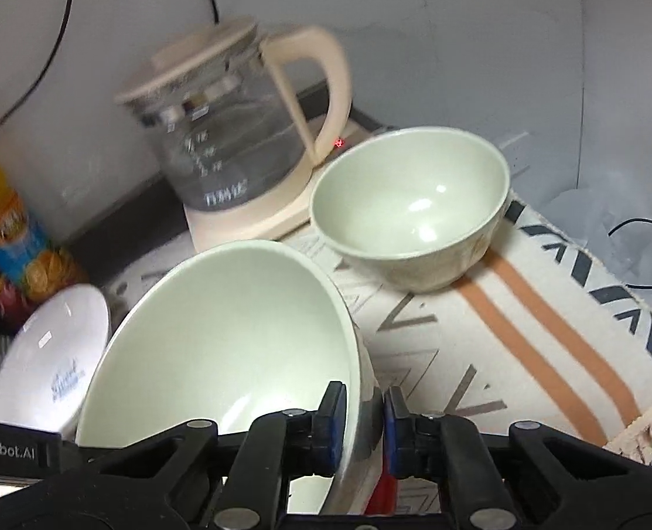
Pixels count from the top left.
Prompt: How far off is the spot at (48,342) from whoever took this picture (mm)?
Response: approx. 432mm

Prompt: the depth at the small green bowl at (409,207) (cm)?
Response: approx. 37.3cm

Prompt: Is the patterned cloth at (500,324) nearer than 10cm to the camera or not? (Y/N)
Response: N

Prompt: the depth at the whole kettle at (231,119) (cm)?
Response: approx. 34.6cm

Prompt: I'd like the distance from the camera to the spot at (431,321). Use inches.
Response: approx. 12.2in

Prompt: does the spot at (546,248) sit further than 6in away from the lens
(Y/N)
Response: Y

